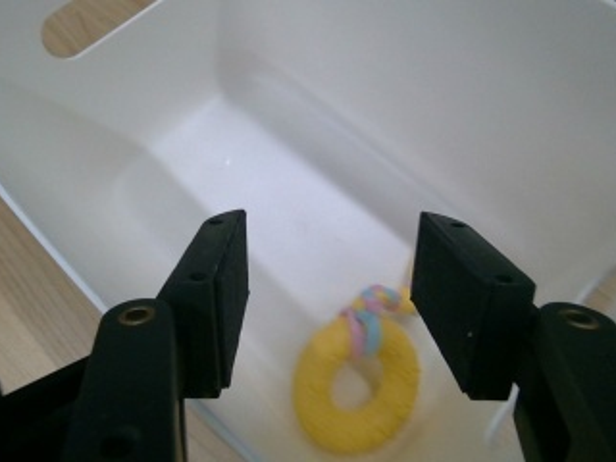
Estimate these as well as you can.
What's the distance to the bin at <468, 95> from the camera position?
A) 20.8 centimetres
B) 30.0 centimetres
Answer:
A
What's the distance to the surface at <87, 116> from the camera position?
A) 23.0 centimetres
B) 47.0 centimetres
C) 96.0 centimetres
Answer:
A
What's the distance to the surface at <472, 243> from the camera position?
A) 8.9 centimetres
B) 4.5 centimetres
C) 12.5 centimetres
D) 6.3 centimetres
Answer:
A
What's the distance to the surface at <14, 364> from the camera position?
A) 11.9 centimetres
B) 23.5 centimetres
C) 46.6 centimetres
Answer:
B
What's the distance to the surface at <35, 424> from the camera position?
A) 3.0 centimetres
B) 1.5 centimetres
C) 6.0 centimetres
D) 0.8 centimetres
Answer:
C
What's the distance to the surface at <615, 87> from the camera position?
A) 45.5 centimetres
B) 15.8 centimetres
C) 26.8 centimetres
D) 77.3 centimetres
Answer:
B
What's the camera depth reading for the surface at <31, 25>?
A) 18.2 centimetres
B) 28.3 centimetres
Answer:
A
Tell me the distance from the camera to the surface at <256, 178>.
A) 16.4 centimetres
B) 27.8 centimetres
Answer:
B
